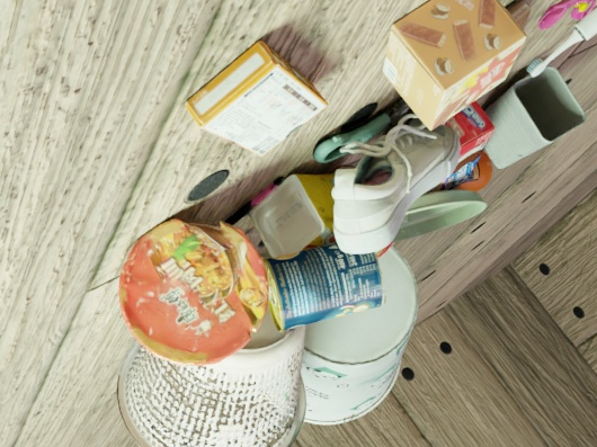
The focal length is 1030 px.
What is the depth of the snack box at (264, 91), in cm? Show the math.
Edges: (210, 133), (290, 66)
Real span ≈ 8.3 cm
Span in pixels = √((290 − 210)² + (133 − 66)²) = 104 px
Distance = focal length × real span / span in pixels = 1030 × 8.3 / 104 = 82.2 cm
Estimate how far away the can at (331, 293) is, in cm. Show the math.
Edges: (269, 301), (380, 273)
Real span ≈ 11.6 cm
Span in pixels = √((380 − 269)² + (301 − 273)²) = 114 px
Distance = focal length × real span / span in pixels = 1030 × 11.6 / 114 = 104.8 cm
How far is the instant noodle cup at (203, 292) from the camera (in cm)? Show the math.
Edges: (118, 292), (268, 292)
Real span ≈ 14.5 cm
Span in pixels = 268 − 118 = 150 px
Distance = focal length × real span / span in pixels = 1030 × 14.5 / 150 = 99.6 cm
